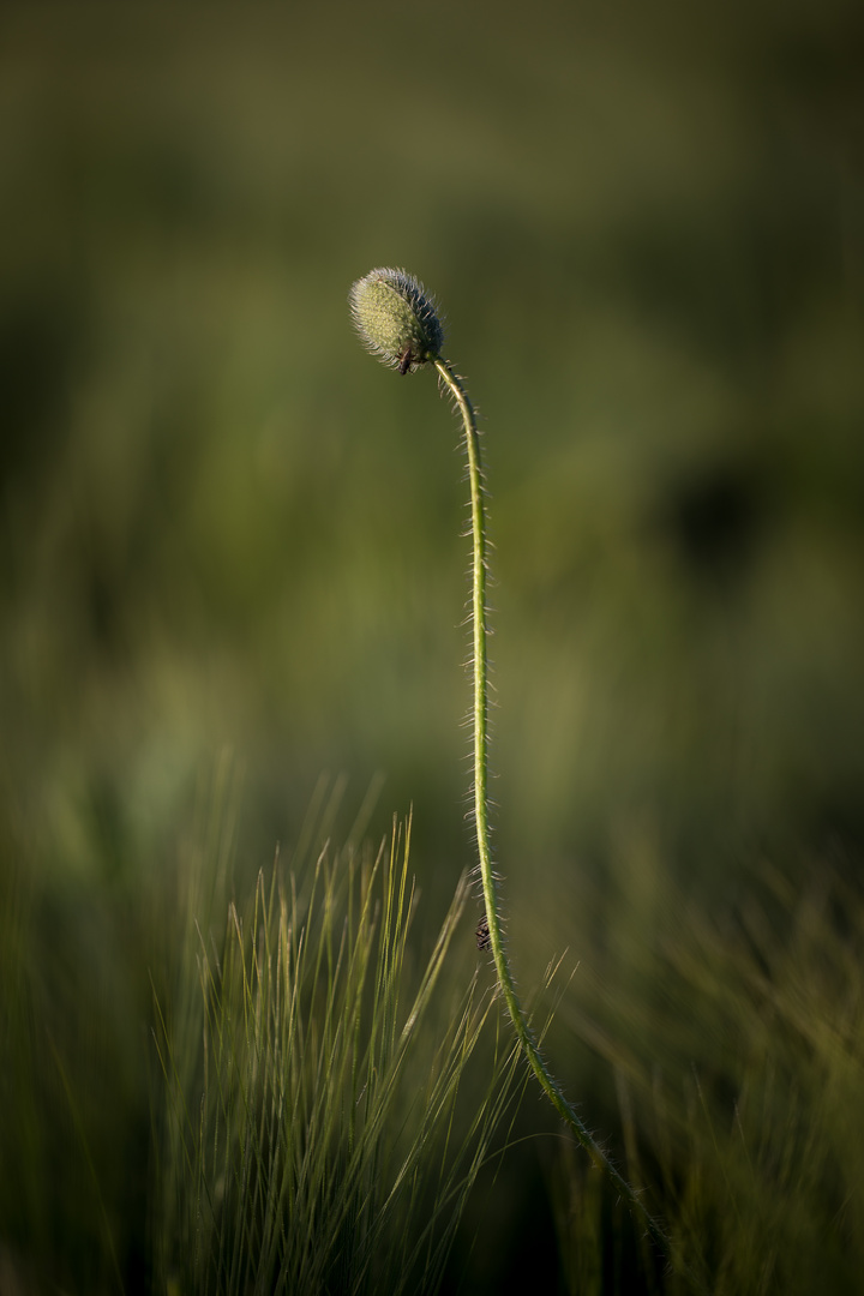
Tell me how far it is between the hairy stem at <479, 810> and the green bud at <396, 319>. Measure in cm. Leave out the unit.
8.8
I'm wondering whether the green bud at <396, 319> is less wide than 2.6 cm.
yes
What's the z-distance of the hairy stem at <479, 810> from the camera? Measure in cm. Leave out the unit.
20.5
